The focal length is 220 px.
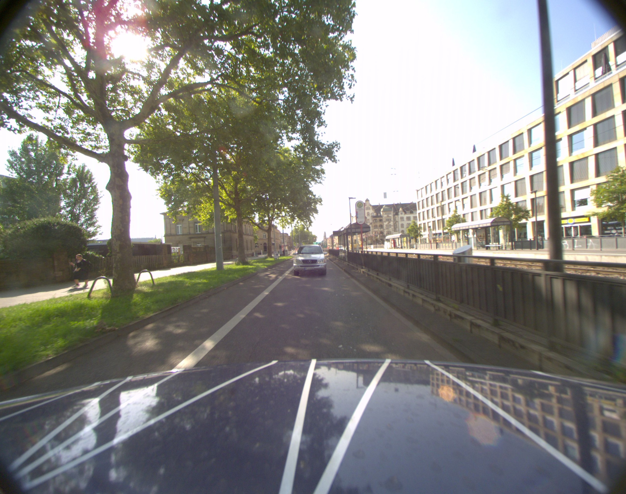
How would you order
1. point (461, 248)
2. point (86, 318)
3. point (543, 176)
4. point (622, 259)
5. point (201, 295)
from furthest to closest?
1. point (543, 176)
2. point (461, 248)
3. point (622, 259)
4. point (201, 295)
5. point (86, 318)

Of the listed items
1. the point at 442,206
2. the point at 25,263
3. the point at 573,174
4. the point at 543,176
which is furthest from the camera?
the point at 442,206

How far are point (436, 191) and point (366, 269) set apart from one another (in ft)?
209

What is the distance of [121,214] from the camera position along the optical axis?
7.97 metres

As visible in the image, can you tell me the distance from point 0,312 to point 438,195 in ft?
242

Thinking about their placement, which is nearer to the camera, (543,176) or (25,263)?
(25,263)

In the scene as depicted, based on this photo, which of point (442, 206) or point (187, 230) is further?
point (442, 206)

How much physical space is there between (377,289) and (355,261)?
5.56m

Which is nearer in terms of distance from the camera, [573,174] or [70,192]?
[70,192]

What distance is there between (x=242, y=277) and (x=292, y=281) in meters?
2.83

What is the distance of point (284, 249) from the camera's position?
169ft

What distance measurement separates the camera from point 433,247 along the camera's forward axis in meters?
32.3

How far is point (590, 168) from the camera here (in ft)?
90.9

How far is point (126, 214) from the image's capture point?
319 inches

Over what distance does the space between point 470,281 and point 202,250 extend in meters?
33.4

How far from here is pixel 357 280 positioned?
976 centimetres

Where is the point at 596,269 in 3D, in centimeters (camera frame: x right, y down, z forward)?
(1234, 86, 960)

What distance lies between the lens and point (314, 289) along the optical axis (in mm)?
8687

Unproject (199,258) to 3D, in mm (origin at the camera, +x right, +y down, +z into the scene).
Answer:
(-15613, 1245, 29803)

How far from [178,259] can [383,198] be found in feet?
75.4

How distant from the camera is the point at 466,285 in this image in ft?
11.6

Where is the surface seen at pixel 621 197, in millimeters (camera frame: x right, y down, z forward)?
(28523, -4796, 20411)

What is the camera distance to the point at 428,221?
222 ft
